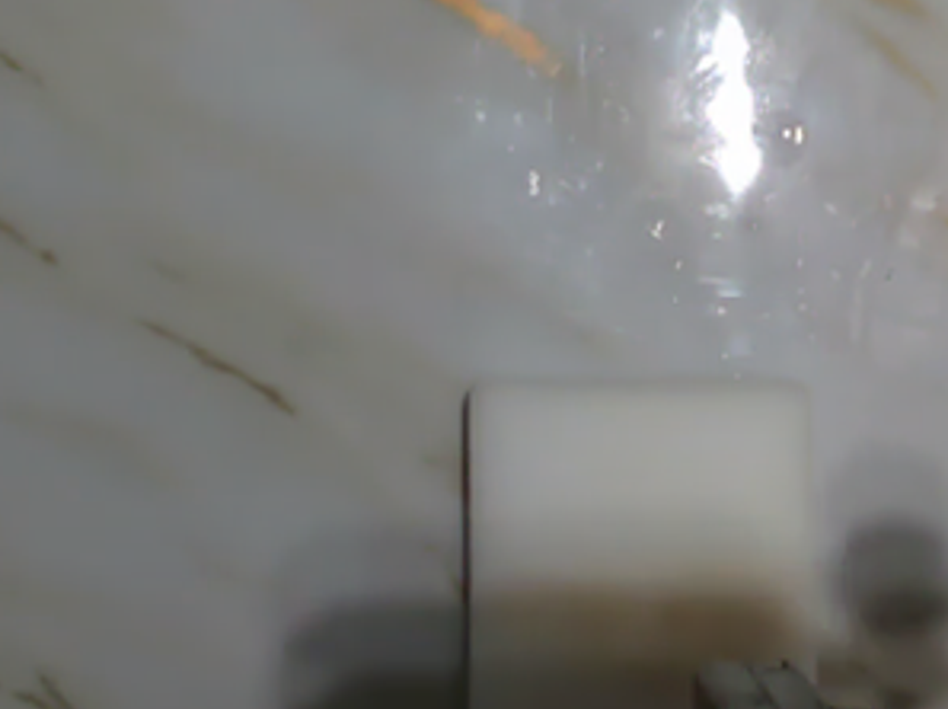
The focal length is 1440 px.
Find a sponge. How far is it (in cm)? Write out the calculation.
Pixel: (639, 477)
Endpoints: (470, 570), (821, 563)
Size in the image = sqrt((821 - 470)^2 + (570 - 563)^2) = 351 px
True size ≈ 6.9 cm
Distance from the camera = focal length * true size / size in the image = 1440 * 6.9 / 351 = 28.3 cm
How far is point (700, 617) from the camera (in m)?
0.282
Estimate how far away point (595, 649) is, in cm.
28.2
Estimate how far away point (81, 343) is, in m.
0.311
